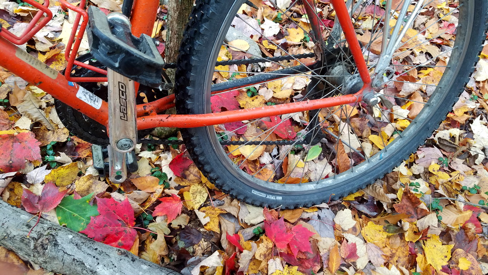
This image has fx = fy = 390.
Quick one: is the yellow leaf near (437, 252) under 3 centimeters wide? Answer yes or no. No
Could you tell me whether the red maple leaf near (112, 223) would fit into a gap 4.6 centimeters wide? Answer yes or no. No
Okay, the red maple leaf near (112, 223) versus the orange leaf near (342, 158): which one's closer to the camera? Tell me briefly. Closer: the red maple leaf
